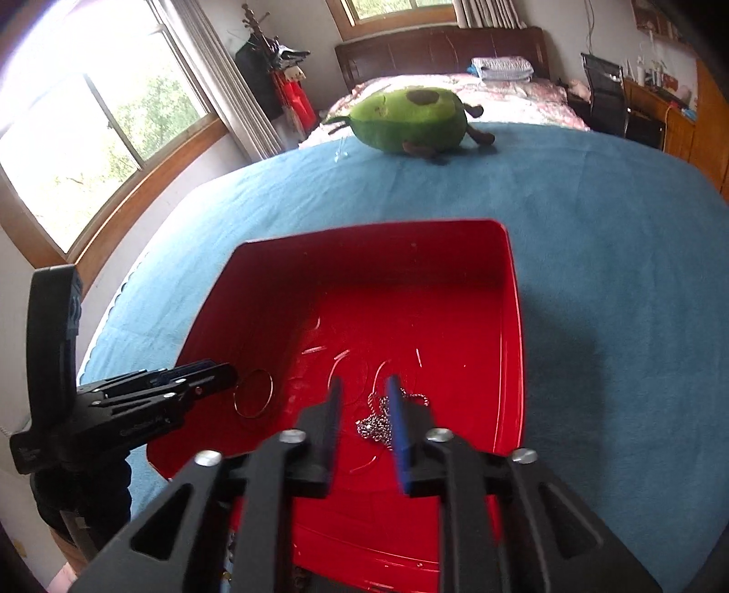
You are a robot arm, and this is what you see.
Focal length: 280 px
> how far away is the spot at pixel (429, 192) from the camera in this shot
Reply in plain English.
The distance from the camera to the spot at pixel (429, 192) is 31.3 centimetres.
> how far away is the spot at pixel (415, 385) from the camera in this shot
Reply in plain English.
The distance from the camera to the spot at pixel (415, 385) is 19.7 centimetres.
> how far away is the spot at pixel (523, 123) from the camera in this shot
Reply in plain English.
The distance from the camera to the spot at pixel (523, 123) is 36.4 centimetres.
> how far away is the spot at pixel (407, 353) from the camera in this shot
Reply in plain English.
The distance from the camera to the spot at pixel (407, 353) is 21.3 centimetres.
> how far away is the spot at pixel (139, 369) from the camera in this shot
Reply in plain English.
The distance from the camera to the spot at pixel (139, 369) is 31.6 centimetres.
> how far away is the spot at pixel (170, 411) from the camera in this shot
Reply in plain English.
The distance from the camera to the spot at pixel (170, 411) is 10.9 centimetres.
